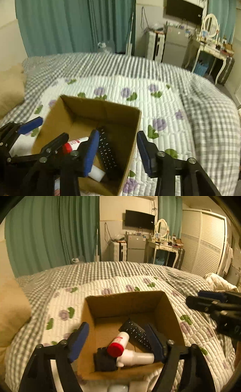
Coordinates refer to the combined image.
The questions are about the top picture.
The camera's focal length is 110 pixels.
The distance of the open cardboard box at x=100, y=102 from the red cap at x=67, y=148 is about 13.5 centimetres.
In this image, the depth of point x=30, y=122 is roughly 14.1 centimetres.
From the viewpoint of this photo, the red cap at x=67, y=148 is 20.9 centimetres away.
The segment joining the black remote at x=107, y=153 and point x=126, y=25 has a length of 224.4 centimetres.
